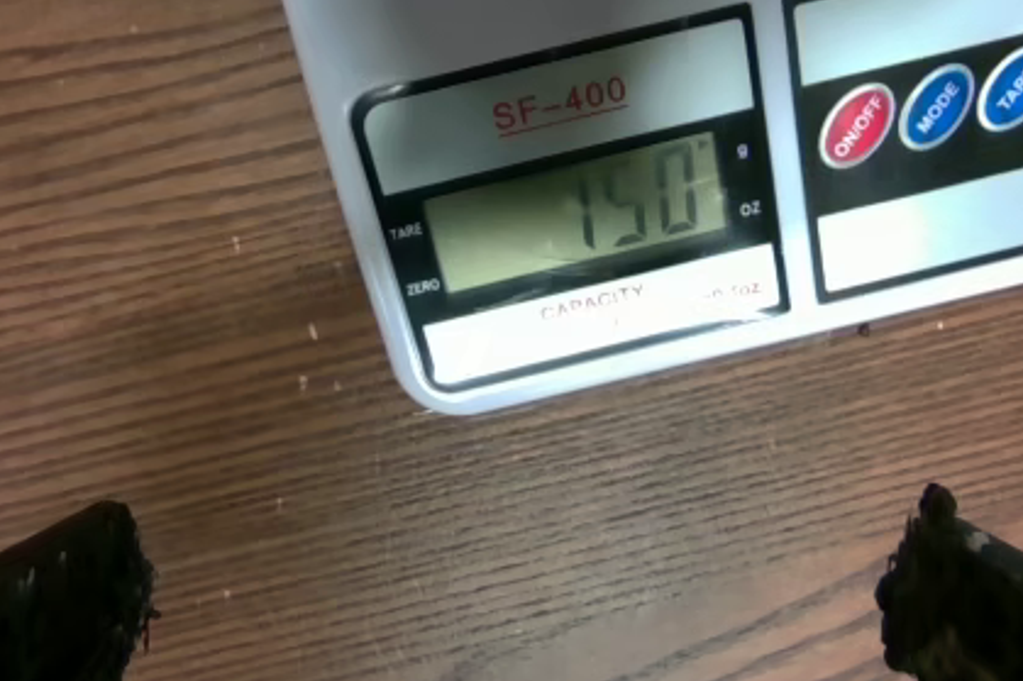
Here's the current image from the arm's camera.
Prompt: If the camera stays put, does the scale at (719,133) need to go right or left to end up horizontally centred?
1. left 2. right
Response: 1. left

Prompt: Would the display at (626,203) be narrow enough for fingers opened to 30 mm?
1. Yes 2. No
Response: 1. Yes

